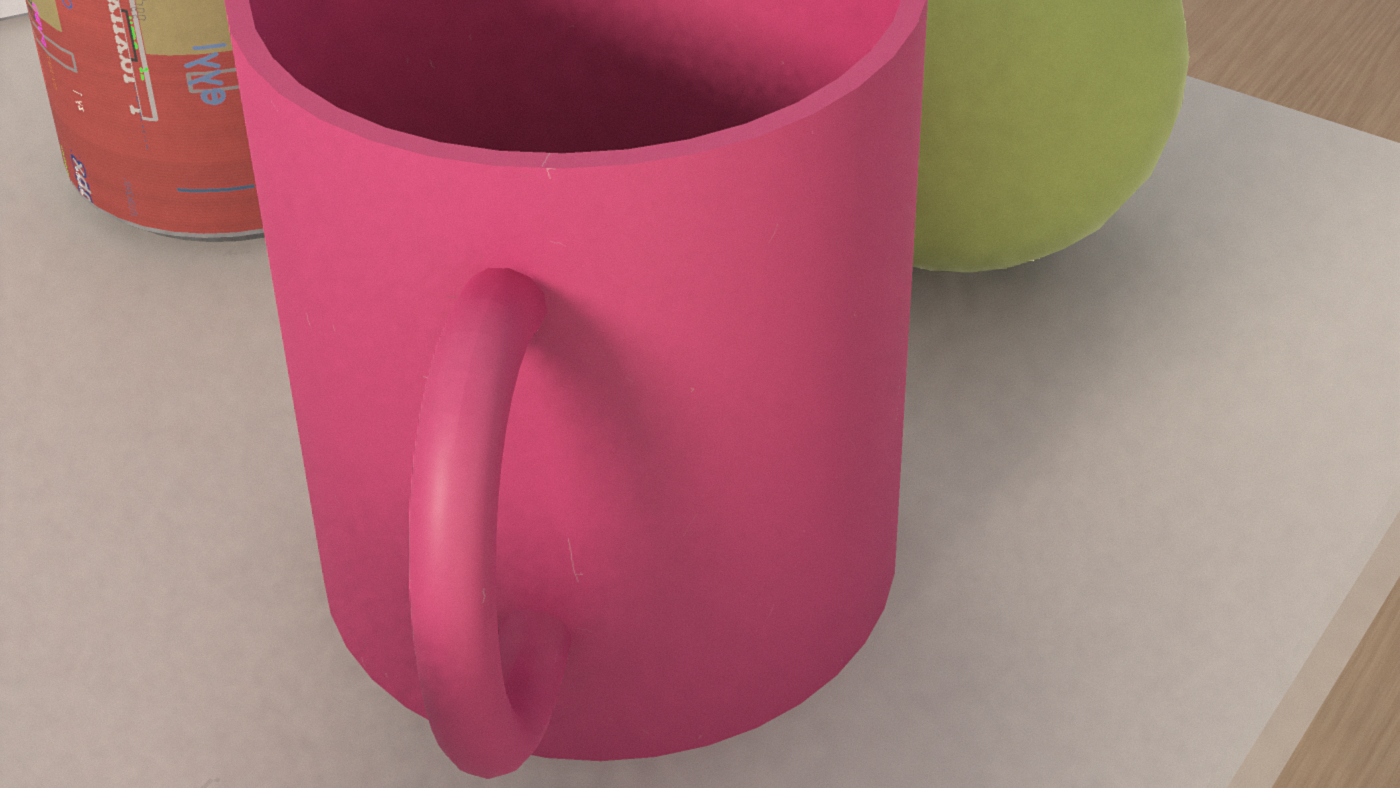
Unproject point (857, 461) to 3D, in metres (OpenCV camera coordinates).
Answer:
(0.022, 0.009, 0.317)

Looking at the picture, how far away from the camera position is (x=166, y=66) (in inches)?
15.52

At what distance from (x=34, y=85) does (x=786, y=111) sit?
244mm

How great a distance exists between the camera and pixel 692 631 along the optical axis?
315mm

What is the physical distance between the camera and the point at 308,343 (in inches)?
11.93

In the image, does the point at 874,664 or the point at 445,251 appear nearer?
the point at 445,251

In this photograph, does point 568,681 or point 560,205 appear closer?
point 560,205

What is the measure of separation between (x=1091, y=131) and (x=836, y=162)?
0.107 metres

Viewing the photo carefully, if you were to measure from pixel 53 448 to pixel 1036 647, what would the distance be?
0.164 meters

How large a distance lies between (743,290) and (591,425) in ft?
0.086

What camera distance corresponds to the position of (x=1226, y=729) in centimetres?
33.2

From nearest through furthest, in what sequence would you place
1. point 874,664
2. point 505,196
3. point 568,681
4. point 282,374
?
point 505,196 < point 568,681 < point 874,664 < point 282,374

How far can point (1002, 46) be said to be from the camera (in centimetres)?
36.5

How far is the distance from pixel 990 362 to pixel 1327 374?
0.186 feet

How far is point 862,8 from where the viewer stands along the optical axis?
320 millimetres

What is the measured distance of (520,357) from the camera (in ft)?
0.867

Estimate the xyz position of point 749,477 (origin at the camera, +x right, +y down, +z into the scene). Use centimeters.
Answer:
(0.6, 1.1, 30.0)

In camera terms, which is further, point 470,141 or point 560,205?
point 470,141

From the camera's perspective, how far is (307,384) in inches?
12.23

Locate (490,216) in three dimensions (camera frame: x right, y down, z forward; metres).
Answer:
(-0.024, -0.021, 0.267)

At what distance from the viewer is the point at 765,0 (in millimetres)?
338

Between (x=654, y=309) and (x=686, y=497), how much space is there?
0.105ft

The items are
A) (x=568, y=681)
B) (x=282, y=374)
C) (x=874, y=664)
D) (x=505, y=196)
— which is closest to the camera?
(x=505, y=196)
